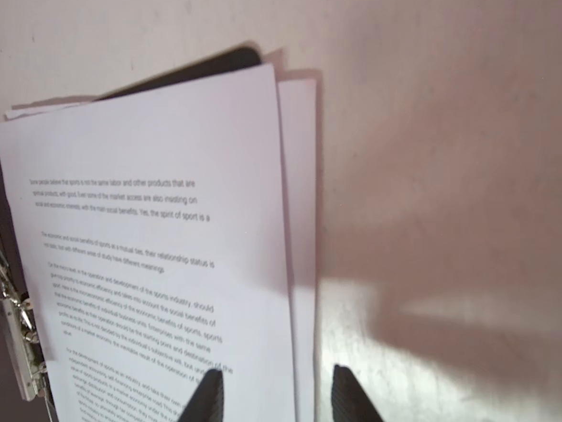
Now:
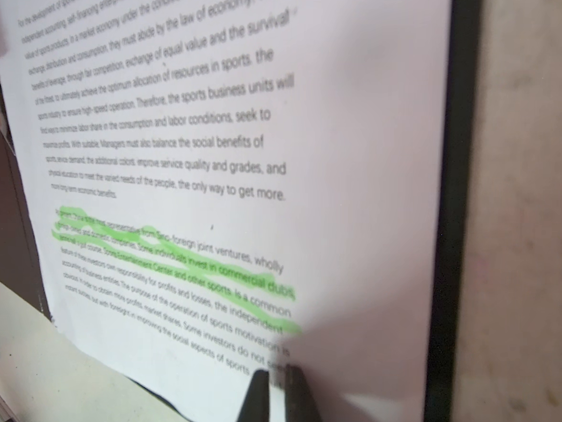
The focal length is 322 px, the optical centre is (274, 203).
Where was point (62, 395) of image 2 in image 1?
out of view
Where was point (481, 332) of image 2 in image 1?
out of view
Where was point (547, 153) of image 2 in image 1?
out of view
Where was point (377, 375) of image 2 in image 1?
out of view
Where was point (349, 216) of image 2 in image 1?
out of view
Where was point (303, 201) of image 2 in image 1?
out of view
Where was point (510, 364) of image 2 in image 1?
out of view
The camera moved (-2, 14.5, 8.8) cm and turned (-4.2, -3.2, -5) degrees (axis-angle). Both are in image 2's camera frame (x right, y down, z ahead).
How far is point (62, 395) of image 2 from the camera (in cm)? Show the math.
Match in image 1: out of view, so can't triangulate
Depth ≈ 25.6 cm
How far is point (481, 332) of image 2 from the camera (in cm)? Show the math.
Match in image 1: out of view, so can't triangulate
Depth ≈ 6.4 cm
